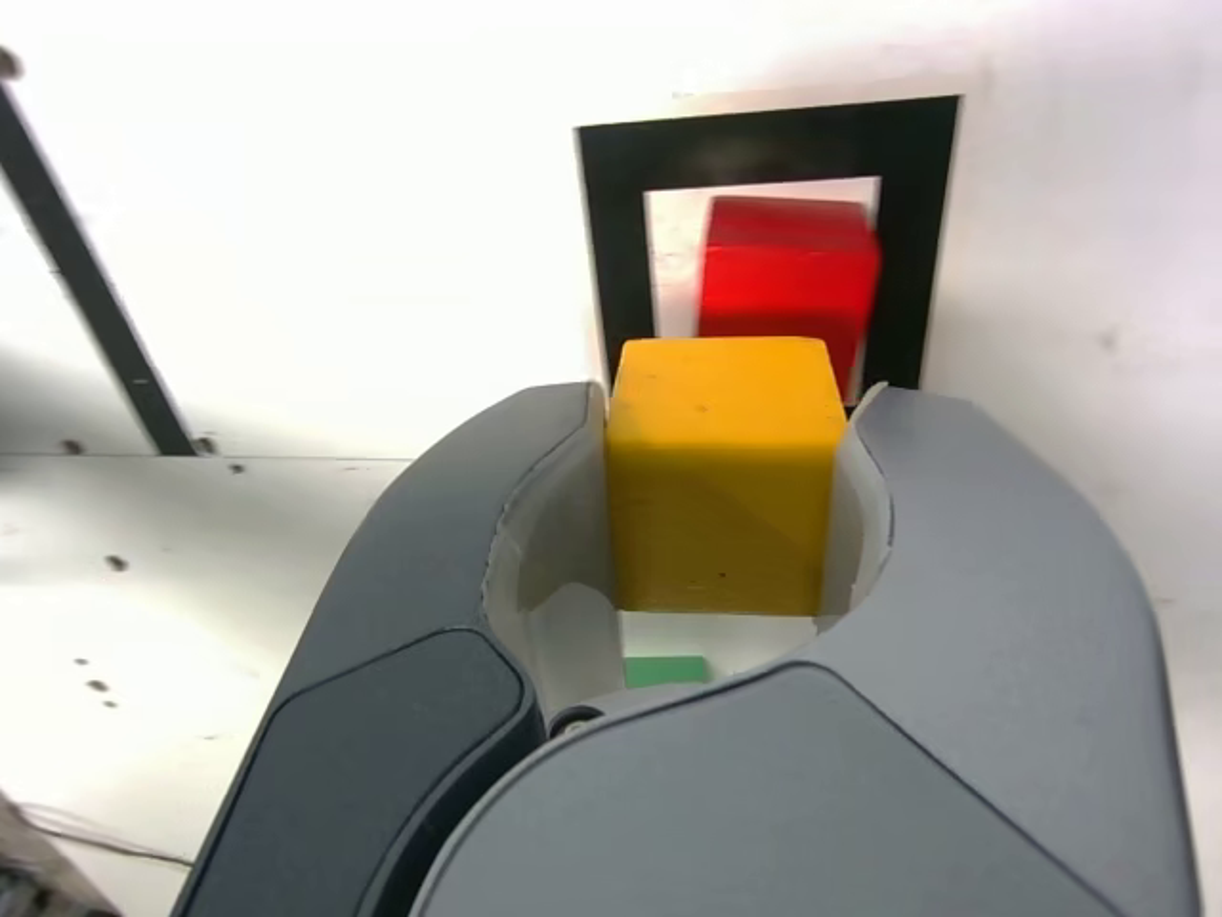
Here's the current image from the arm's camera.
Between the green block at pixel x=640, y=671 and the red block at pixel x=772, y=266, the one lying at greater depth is the green block.
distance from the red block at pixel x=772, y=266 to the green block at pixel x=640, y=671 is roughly 202 millimeters
